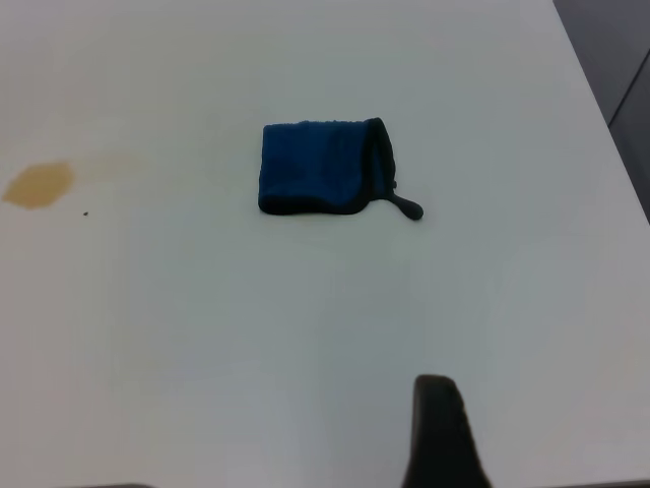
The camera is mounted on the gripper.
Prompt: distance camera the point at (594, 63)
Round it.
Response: 92 centimetres

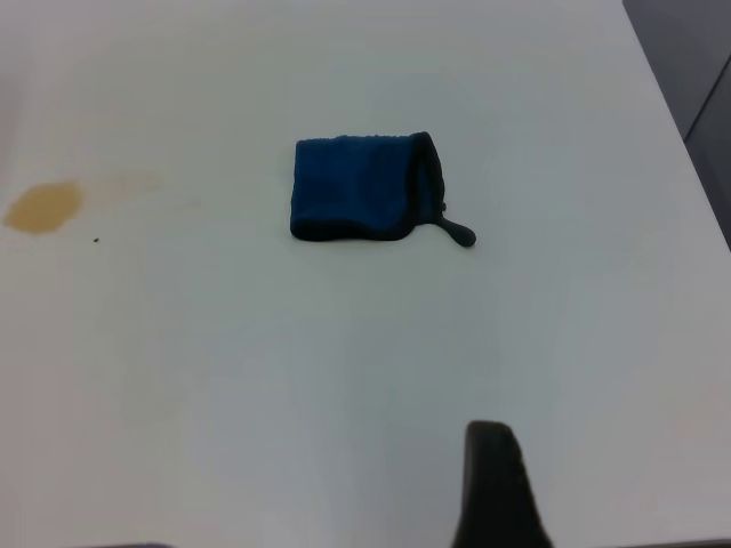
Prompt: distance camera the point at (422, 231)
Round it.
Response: 57 centimetres

